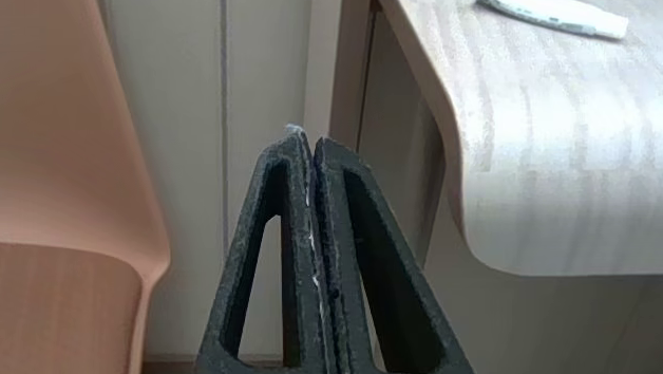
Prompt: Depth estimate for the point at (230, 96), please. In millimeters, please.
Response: The depth is 712 mm.

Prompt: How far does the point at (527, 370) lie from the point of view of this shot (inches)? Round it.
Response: I'd estimate 36 in.

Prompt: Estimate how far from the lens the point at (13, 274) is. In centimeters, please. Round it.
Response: It's roughly 56 cm from the lens.

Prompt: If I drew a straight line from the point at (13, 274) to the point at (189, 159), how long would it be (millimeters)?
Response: Close to 251 mm.

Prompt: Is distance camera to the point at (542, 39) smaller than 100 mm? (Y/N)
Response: N.

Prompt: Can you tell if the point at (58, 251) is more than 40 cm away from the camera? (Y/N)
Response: Y.

